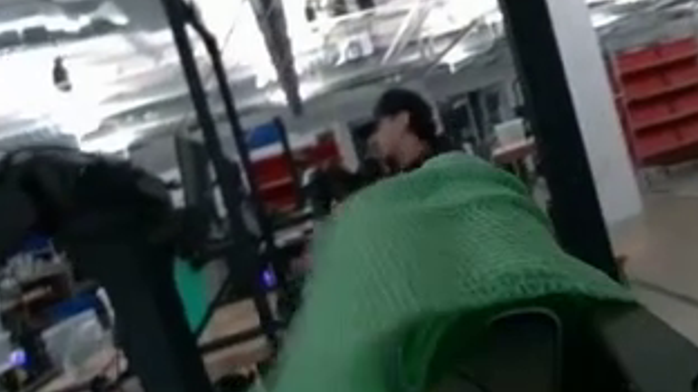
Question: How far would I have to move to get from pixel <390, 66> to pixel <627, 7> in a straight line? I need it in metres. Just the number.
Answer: 1.87

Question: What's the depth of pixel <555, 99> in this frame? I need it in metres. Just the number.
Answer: 0.63

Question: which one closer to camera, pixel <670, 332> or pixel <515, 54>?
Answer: pixel <670, 332>

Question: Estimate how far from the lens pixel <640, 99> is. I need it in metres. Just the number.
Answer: 5.25

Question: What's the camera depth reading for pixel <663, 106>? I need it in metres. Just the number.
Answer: 5.24

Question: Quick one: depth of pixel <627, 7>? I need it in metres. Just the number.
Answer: 5.22

